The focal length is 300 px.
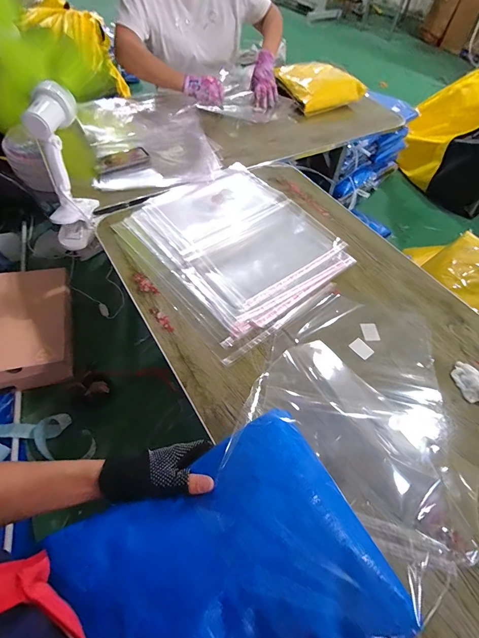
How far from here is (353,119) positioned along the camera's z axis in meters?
1.103

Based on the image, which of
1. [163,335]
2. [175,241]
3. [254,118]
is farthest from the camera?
[254,118]

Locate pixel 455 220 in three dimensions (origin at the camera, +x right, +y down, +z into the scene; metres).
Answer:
(1.089, -0.495, 1.538)

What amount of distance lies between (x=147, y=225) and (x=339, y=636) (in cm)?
74.9

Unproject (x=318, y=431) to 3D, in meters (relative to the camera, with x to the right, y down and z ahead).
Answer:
(0.125, 0.177, 0.480)

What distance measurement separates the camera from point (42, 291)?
1.014 metres

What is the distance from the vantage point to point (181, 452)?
0.391 m

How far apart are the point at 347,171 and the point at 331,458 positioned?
1.275 meters

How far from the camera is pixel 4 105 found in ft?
3.396

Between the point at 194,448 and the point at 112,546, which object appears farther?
the point at 194,448

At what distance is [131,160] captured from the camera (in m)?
0.877

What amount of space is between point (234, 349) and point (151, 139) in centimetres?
77.2

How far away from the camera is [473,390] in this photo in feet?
1.724

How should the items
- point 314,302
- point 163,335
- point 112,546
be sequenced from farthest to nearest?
point 314,302 > point 163,335 > point 112,546

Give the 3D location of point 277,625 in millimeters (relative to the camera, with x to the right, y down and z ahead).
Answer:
(34, 280, 278)

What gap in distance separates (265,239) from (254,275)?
119mm

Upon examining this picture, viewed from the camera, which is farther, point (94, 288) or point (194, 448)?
point (94, 288)

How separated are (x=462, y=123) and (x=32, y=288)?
7.165ft

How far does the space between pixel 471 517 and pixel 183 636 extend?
34.0cm

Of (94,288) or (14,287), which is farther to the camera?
(94,288)

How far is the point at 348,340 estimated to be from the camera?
1.919 feet

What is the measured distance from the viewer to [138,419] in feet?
3.090

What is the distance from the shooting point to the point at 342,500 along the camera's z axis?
0.337 metres
